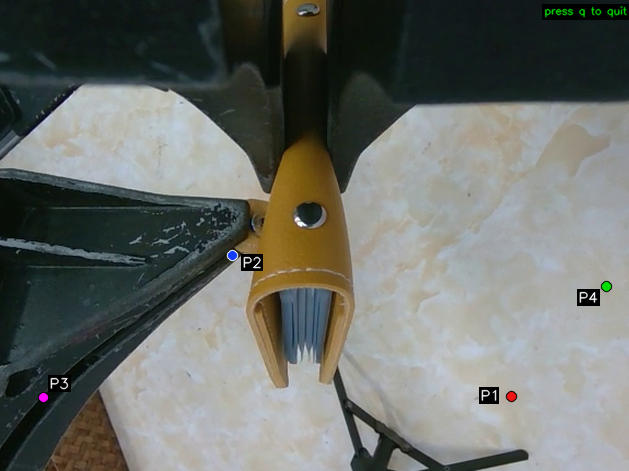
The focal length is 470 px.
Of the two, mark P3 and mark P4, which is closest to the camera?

mark P3

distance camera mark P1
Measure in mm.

365

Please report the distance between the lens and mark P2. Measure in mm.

152

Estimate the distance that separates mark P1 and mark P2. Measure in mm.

302

